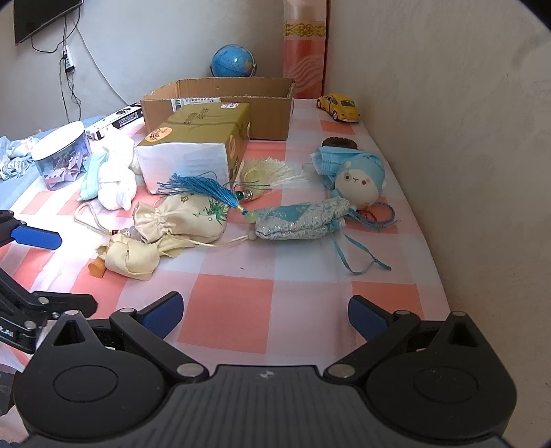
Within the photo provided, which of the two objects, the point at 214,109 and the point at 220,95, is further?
the point at 220,95

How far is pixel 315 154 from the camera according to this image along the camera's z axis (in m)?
0.251

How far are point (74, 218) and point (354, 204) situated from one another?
296 millimetres

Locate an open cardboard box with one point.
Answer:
(221, 97)

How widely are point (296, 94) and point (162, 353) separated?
0.958 meters

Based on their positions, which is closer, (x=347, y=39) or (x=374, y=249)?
(x=374, y=249)

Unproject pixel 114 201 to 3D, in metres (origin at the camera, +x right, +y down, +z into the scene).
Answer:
(-0.156, -0.036, 0.227)

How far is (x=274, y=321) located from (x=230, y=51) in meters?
1.168

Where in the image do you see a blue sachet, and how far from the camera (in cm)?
(302,221), 18.3 cm

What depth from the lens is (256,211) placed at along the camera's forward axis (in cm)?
20.9

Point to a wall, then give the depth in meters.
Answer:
(464, 138), 0.153 meters

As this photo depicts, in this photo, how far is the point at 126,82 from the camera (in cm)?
113.2

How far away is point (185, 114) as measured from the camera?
266 mm

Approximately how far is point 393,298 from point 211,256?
139 mm

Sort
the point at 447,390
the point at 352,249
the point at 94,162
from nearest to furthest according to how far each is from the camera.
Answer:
1. the point at 447,390
2. the point at 352,249
3. the point at 94,162

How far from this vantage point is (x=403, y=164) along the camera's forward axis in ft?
0.893

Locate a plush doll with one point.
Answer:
(361, 179)

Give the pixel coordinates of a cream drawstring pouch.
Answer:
[186, 219]

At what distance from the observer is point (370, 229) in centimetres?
21.5

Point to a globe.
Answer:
[232,62]

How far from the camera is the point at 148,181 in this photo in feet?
0.798

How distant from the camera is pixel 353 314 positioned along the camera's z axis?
0.131 meters

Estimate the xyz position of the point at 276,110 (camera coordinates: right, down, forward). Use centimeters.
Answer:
(1.2, -16.3, 30.6)
